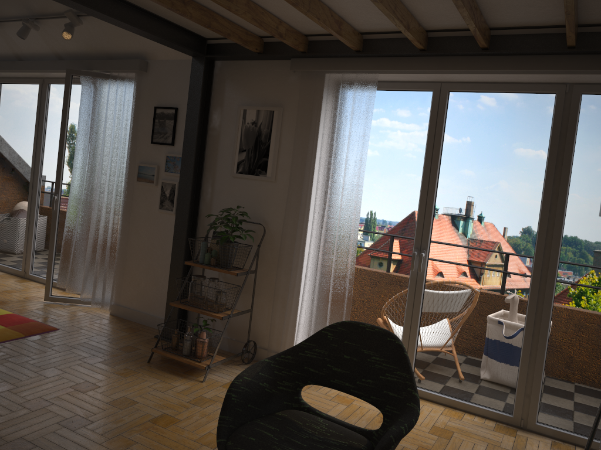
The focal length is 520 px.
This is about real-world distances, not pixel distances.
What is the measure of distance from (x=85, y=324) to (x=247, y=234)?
1.76 m

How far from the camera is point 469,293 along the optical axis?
3.57m

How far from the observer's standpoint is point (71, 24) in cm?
461

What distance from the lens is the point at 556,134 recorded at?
3.32m

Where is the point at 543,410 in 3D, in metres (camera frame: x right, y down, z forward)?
(1.56, 1.33, 3.34)

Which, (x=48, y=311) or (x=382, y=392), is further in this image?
(x=48, y=311)

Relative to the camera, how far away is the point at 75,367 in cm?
356

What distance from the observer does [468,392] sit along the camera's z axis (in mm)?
3562

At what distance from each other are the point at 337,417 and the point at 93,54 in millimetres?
3943

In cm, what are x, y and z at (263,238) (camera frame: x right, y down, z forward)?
(-29, 28, 409)

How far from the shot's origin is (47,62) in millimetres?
5236

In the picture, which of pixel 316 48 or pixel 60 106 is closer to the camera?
pixel 316 48

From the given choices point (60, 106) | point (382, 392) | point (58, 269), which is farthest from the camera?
point (60, 106)

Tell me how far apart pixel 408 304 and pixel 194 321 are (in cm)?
182

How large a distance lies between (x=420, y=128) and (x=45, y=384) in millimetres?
3015

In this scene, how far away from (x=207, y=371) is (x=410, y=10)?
8.75 ft

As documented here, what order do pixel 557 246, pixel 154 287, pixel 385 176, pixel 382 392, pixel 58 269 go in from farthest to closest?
pixel 58 269 → pixel 154 287 → pixel 385 176 → pixel 557 246 → pixel 382 392

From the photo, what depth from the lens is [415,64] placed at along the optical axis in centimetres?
345

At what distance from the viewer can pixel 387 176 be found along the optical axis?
12.7ft

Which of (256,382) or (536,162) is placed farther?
(536,162)

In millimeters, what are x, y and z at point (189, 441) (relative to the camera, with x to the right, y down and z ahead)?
(-587, 1268, 2758)

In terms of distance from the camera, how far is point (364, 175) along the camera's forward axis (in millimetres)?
3672

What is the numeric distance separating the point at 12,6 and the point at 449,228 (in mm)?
4456
